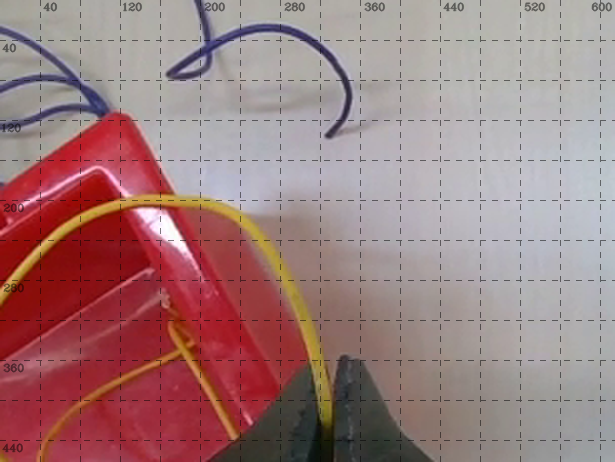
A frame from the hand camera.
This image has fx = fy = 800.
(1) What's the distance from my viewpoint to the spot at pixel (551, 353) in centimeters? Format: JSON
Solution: {"estimate_cm": 21.7}
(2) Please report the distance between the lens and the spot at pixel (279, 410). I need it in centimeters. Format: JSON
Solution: {"estimate_cm": 11.5}
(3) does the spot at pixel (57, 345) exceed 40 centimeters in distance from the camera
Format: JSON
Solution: {"estimate": false}
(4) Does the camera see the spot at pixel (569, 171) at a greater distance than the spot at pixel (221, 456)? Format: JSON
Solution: {"estimate": true}
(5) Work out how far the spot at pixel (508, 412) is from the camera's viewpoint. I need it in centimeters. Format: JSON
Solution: {"estimate_cm": 21.8}
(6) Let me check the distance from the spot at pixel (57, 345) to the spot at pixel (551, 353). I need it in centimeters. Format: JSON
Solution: {"estimate_cm": 14.2}
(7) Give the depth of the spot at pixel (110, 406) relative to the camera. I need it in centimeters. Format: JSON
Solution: {"estimate_cm": 23.3}
